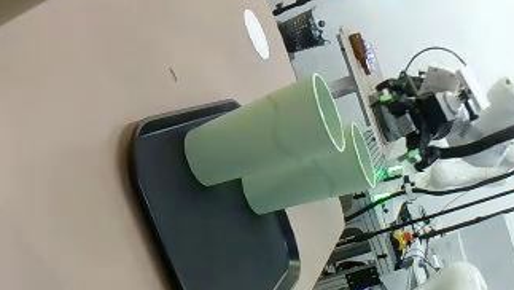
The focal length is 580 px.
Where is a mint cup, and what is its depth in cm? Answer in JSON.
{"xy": [287, 128], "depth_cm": 54.8}
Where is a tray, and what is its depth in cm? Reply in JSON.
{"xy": [229, 257], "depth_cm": 64.3}
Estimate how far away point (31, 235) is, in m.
0.35
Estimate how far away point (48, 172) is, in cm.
38.0
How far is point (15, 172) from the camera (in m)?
0.35
